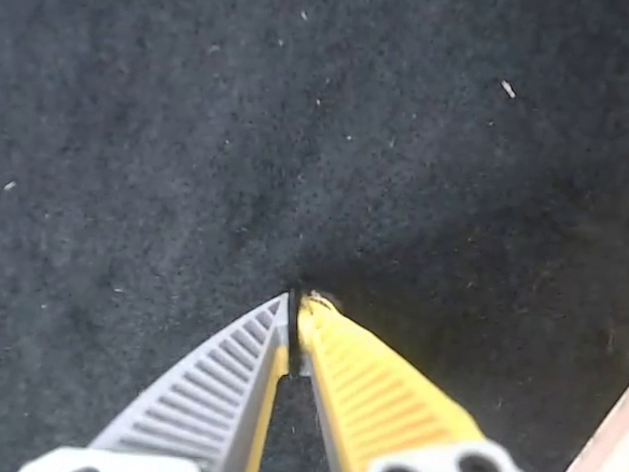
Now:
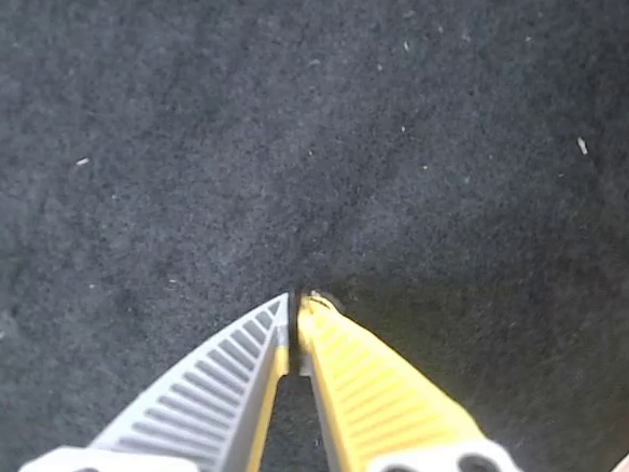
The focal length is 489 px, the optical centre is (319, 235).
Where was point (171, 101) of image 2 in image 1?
[81, 112]
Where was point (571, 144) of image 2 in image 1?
[496, 89]
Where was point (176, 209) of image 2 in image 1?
[108, 219]
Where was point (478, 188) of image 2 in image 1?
[406, 150]
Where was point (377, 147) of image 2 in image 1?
[293, 124]
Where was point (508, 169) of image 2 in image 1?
[434, 126]
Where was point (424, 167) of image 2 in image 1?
[347, 138]
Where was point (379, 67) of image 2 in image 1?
[280, 42]
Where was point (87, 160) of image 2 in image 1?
[14, 183]
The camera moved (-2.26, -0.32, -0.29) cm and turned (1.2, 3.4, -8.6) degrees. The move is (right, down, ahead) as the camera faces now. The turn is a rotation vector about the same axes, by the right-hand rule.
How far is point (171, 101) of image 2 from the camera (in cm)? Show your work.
Same point in image 1: (81, 112)
Lens distortion: small
Without the rotation = (81, 112) rotated by (-1.2, -3.4, 8.6) degrees = (67, 82)
Shift in x = 67 - 171 = -104 px
Pixels from centre = 67 - 319 = -252 px
Depth = (focal length * move right - pixels from centre * move ahead) / shift = (489 * (-2.26) - (-252) * (-0.29)) / (-104) = (-1105.14 - 73.08) / (-104) = -1178.22 / (-104) = 11.3 cm
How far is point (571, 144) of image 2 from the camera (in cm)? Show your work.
Same point in image 1: (496, 89)
Lens distortion: small
Without the rotation = (496, 89) rotated by (-1.2, -3.4, 8.6) degrees = (481, 128)
Shift in x = 481 - 571 = -90 px
Pixels from centre = 481 - 319 = 162 px
Depth = (focal length * move right - pixels from centre * move ahead) / shift = (489 * (-2.26) - 162 * (-0.29)) / (-90) = (-1105.14 - (-46.98)) / (-90) = -1058.16 / (-90) = 11.8 cm
